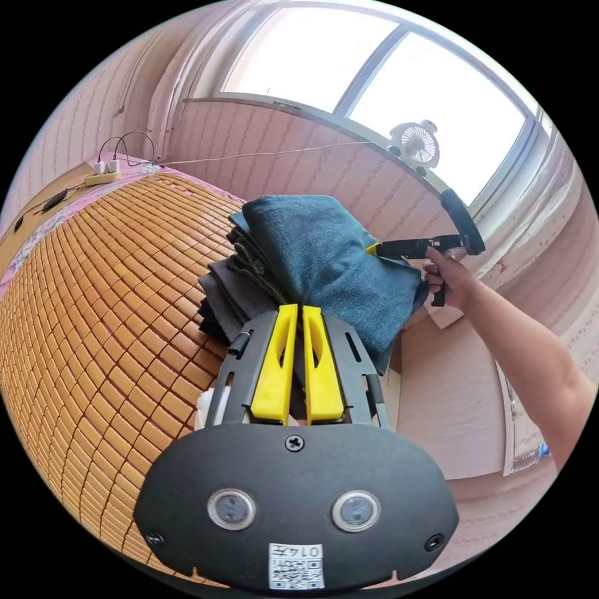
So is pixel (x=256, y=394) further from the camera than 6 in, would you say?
no

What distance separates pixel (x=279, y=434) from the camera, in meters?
0.047 m

